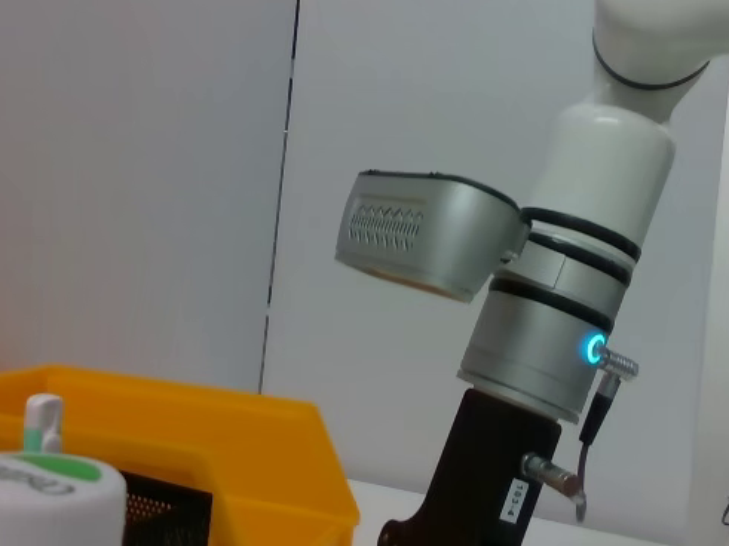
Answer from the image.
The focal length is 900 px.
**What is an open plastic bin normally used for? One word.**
Storage

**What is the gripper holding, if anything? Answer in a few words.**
Can't tell; its tip is out of view.

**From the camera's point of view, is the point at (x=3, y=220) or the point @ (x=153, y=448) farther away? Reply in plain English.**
Of the point @ (x=153, y=448) and the point at (x=3, y=220), the camera is farther from the point at (x=3, y=220).

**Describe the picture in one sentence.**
A white and silver robot arm with a glowing blue ring light reaches down in front of a pale wall, with an orange plastic bin and a white object with a green patch at the lower left.

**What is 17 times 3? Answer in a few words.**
It's 51.

